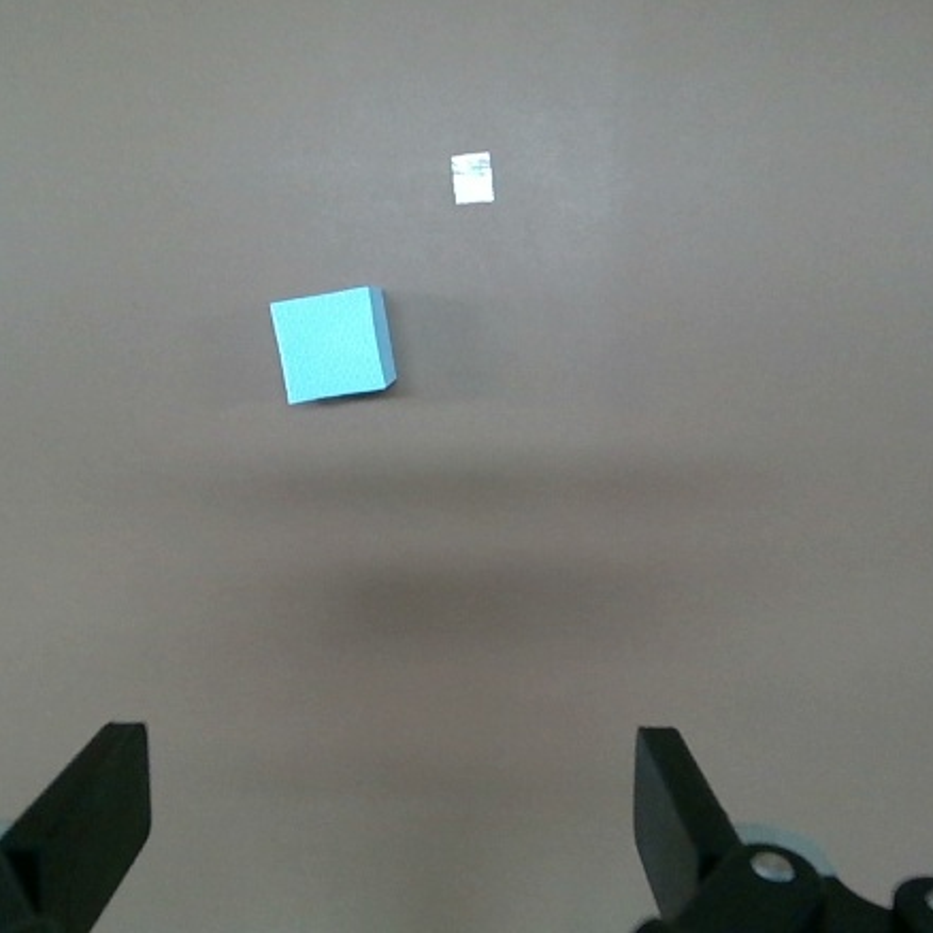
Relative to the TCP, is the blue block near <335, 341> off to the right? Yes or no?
No
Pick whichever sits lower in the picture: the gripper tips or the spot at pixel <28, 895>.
The spot at pixel <28, 895>
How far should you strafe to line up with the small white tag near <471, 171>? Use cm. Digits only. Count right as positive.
2.5
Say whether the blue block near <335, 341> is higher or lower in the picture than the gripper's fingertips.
Higher
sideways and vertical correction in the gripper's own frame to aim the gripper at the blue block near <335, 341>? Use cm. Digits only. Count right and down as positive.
(-5.6, -8.6)
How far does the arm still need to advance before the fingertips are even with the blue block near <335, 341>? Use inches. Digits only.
12.8
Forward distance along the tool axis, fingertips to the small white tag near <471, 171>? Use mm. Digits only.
366
